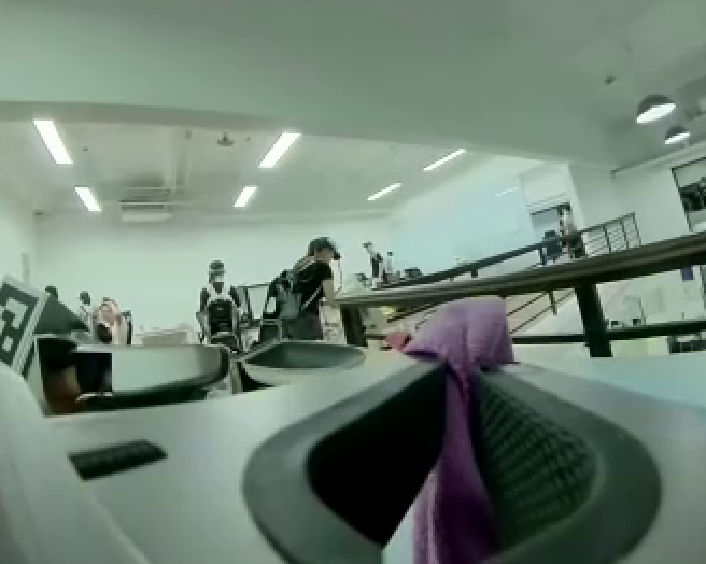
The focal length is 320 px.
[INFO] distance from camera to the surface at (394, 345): 5.4 ft
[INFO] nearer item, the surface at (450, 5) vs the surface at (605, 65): the surface at (450, 5)
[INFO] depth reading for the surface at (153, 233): 19.6 ft
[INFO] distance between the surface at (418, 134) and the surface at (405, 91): 1.3 ft
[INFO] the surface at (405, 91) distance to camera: 7.7 ft
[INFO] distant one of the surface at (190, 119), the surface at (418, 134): the surface at (418, 134)
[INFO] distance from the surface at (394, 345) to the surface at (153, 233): 19.4 ft
